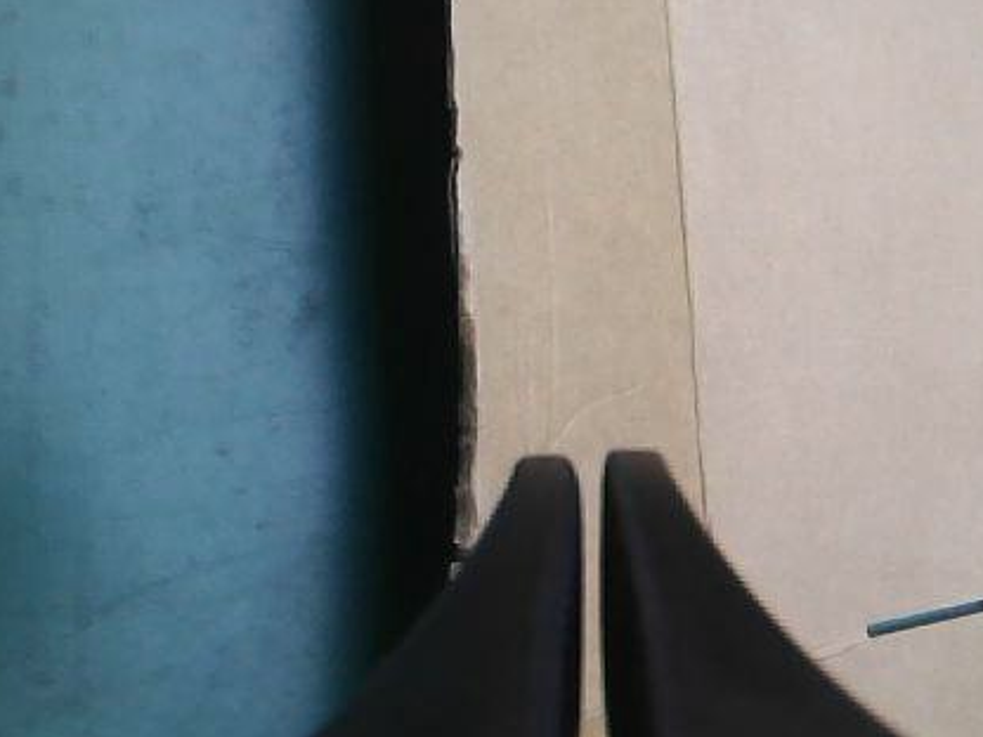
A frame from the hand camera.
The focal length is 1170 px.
The box near (854, 197) is on the left or the right of the end effector?
Right, I think.
How much does the wrist need to advance for the fingertips to be even with the box near (854, 197)? [centimetres]
The box near (854, 197): 26.2 centimetres.
